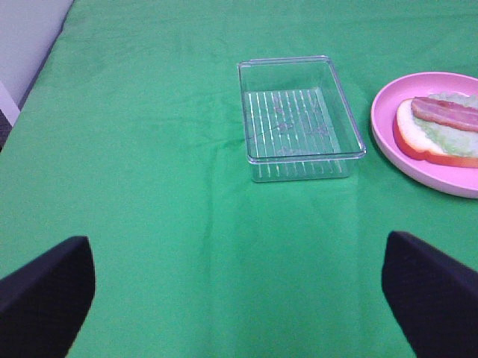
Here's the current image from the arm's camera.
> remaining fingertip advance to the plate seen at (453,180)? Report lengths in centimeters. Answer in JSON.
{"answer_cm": 29.7}
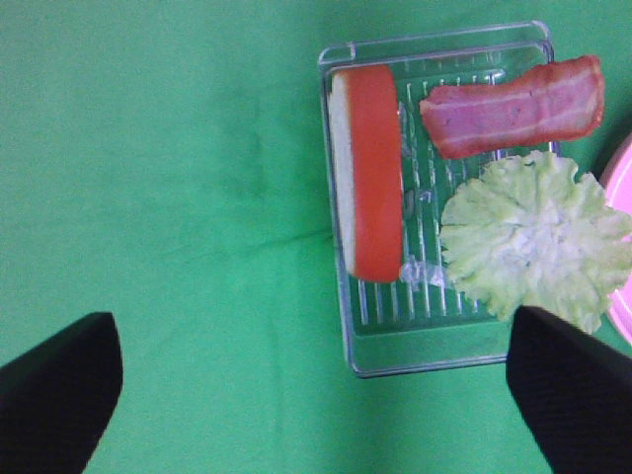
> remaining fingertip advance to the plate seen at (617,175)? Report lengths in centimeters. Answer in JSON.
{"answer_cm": 19.2}
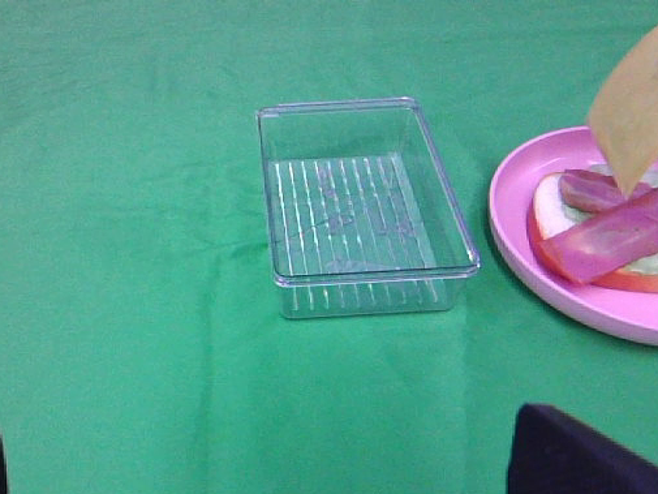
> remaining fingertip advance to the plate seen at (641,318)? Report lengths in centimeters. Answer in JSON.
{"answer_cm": 29.4}
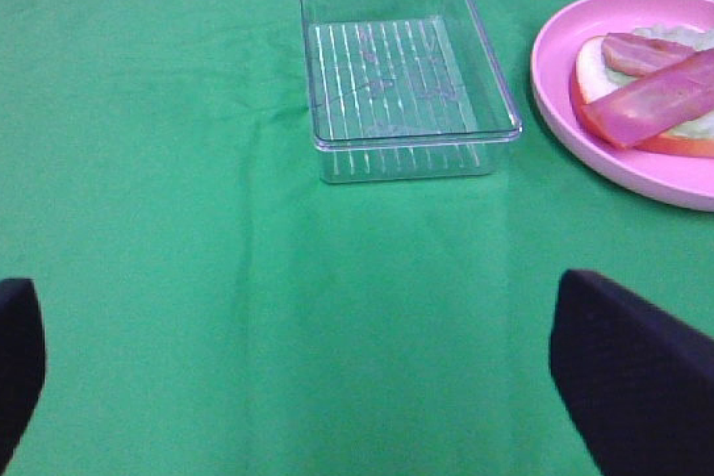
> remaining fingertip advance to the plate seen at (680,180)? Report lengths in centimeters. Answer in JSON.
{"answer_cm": 29.7}
